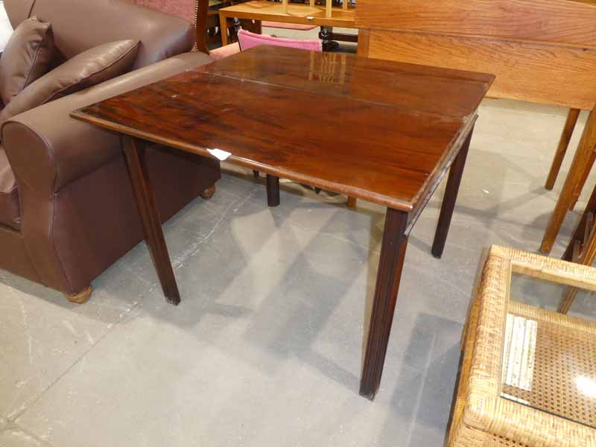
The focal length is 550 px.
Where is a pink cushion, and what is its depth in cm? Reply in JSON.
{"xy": [276, 41], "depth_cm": 257.8}
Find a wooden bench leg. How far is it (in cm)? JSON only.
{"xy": [562, 147], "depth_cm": 268.8}
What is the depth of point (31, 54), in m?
2.38
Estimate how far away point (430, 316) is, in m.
2.13
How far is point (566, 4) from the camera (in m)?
1.95
